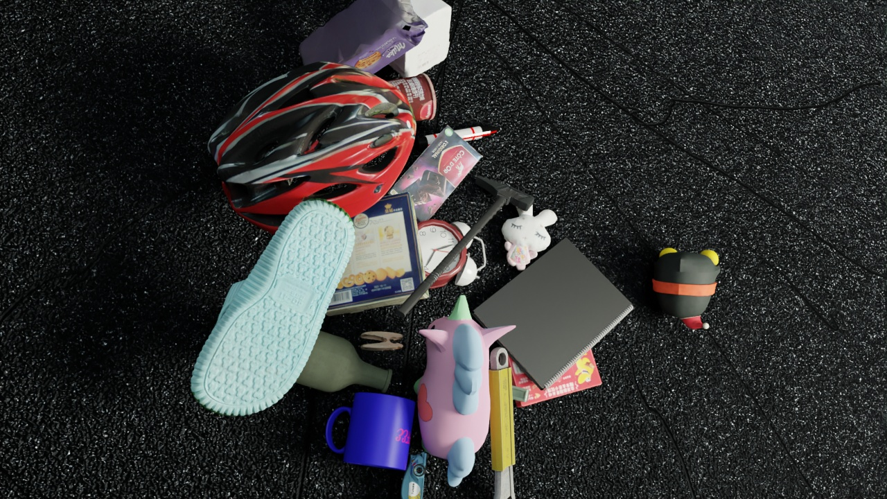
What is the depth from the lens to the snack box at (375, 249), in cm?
86.5
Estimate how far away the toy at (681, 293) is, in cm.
98.8
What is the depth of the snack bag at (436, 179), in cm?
96.4
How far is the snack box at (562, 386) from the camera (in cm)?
92.4
